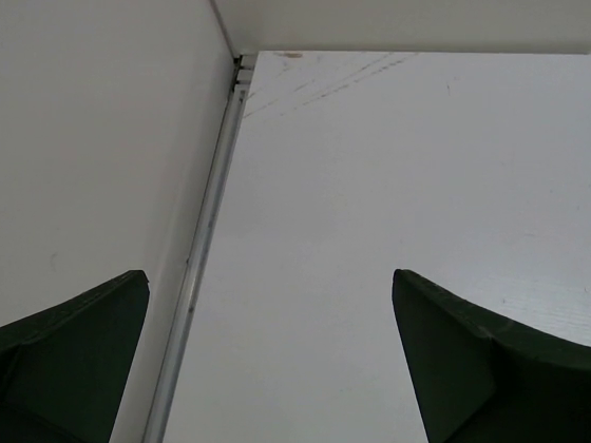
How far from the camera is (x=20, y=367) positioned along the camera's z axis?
0.248 ft

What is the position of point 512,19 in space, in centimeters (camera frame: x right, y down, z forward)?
(28.3, -26.3, 55.0)

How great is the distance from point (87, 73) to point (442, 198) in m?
0.422

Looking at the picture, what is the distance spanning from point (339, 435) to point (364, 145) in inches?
14.46

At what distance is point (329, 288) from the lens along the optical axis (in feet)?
1.674

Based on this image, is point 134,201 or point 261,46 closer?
point 134,201

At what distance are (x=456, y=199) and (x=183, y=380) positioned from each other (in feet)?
1.339

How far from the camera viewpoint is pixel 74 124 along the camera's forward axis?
35.9cm

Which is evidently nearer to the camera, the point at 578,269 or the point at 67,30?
the point at 67,30

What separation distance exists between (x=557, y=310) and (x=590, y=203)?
0.141 metres

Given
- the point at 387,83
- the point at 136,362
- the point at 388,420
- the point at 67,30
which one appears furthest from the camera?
the point at 387,83

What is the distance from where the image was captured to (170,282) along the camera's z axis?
1.805 feet

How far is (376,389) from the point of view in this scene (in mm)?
460

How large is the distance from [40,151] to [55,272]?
10.5 cm

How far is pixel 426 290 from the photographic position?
0.116 m

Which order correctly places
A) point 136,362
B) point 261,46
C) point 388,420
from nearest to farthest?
point 388,420 → point 136,362 → point 261,46

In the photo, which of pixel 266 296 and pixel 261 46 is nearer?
pixel 266 296

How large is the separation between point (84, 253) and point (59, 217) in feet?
0.161

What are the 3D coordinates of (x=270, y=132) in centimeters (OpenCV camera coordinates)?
(-3.7, -13.0, 60.8)

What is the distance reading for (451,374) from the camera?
97mm

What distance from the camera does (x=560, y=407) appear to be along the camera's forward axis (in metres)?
0.059

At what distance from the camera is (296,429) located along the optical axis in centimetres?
45.7

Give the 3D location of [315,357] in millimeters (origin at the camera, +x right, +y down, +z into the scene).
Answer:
(23, 160, 483)
